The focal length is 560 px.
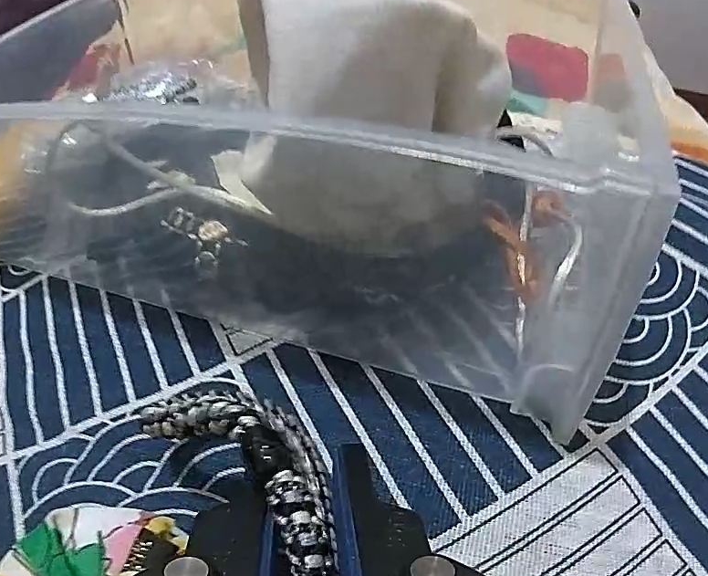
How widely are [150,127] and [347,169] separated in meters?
0.046

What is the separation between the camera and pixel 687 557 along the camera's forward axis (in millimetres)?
108

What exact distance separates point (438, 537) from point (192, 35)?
0.274 m

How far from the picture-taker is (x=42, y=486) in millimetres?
131

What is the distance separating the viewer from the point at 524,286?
0.364 ft

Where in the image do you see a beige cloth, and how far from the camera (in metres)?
(361,88), 0.107 metres

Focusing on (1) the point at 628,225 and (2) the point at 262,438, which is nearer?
(1) the point at 628,225

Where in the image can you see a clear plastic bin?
[589,234]

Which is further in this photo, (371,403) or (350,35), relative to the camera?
(371,403)

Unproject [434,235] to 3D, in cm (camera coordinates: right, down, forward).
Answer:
(1.6, -1.1, 11.1)

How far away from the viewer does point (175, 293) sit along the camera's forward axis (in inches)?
6.48

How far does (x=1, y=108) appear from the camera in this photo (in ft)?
0.428

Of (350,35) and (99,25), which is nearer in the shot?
(350,35)

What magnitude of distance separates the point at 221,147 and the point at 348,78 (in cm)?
3.0

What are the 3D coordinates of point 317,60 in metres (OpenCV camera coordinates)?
(-0.006, -0.044, 0.104)

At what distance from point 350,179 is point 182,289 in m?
0.076

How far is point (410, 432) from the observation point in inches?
5.50

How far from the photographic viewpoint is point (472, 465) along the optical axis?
0.132 meters

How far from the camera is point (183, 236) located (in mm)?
142
